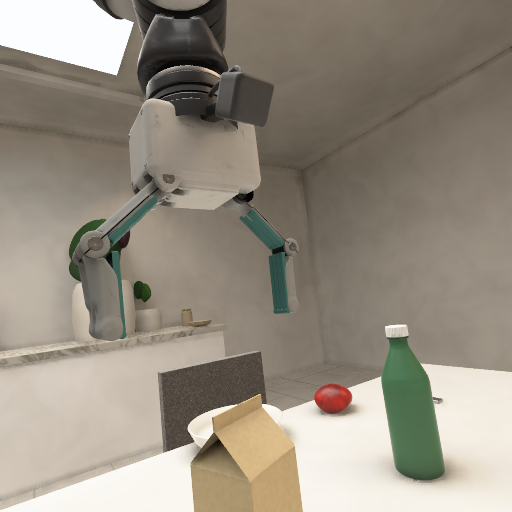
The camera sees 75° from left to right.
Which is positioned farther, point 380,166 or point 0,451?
point 380,166

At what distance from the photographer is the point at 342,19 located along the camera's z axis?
2.467m

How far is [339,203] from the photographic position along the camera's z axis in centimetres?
467.5

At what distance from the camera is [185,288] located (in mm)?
3950

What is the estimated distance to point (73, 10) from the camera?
2129 mm

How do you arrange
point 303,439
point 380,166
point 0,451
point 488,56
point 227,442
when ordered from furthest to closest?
1. point 380,166
2. point 488,56
3. point 0,451
4. point 303,439
5. point 227,442

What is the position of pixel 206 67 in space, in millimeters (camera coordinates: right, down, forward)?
(-34, -131, 232)

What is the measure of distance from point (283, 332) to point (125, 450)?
255.6 centimetres

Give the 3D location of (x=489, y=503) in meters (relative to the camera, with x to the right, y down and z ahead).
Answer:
(0.296, 0.313, 0.424)

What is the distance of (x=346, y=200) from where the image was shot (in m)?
4.570

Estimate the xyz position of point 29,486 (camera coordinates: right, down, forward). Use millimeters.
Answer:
(-1444, 1469, 2133)

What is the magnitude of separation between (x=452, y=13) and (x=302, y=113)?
1.528 m

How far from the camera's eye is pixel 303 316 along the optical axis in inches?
190.77

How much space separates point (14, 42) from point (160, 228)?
2.048 m

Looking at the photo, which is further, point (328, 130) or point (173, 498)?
point (328, 130)

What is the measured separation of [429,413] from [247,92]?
52.6cm

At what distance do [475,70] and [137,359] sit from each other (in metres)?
4.035

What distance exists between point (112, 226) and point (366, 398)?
0.883 metres

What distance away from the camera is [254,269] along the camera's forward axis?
14.852ft

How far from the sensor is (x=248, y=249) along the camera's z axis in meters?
4.531

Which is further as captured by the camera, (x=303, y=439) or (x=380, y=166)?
(x=380, y=166)

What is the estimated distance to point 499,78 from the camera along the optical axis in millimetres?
3052

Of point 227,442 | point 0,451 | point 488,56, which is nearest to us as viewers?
point 227,442
